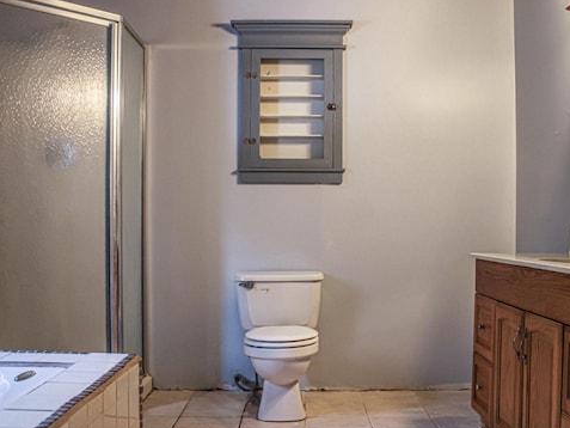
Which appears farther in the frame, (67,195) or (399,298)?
(399,298)

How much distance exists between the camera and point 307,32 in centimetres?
280

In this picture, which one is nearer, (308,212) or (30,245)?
(30,245)

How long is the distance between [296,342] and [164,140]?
1.33 metres

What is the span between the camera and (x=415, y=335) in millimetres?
2881

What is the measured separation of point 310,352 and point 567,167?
1452mm

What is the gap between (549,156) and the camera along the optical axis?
8.30ft

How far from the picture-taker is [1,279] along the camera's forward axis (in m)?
2.14

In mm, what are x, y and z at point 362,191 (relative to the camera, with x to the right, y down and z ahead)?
(434, -124, 2866)

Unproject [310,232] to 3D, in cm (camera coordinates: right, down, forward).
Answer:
(14, 10, 286)

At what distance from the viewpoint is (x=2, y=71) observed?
2122mm

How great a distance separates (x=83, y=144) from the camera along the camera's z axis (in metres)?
2.37

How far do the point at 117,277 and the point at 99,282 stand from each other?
9 centimetres

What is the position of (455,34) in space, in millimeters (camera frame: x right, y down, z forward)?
(957, -1009, 2879)

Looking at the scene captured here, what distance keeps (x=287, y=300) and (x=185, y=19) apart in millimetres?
1653

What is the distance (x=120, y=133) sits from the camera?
245 cm

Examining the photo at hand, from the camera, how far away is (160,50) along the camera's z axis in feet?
9.27

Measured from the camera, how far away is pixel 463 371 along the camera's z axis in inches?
114

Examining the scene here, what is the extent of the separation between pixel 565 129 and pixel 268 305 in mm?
1635

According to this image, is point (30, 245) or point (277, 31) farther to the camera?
point (277, 31)

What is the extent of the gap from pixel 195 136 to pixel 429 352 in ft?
5.84
